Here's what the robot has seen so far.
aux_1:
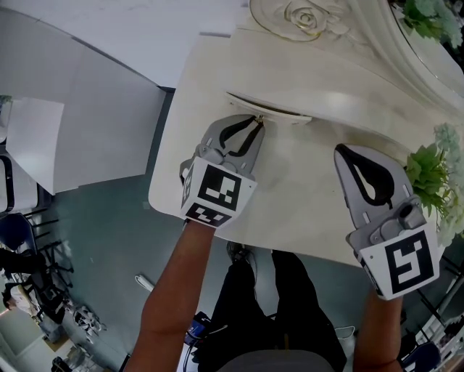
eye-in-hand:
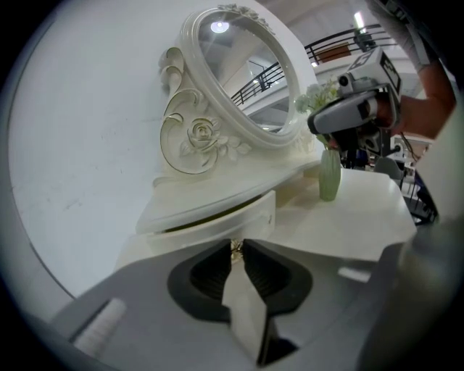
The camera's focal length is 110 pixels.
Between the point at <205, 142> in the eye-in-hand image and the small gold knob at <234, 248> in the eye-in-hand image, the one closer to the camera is the small gold knob at <234, 248> in the eye-in-hand image.
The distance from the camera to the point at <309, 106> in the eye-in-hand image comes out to 192 millimetres.
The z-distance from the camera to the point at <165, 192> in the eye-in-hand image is 200 millimetres.
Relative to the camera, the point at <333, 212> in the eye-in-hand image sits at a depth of 190 millimetres.
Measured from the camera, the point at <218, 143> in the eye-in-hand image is 239 millimetres away.
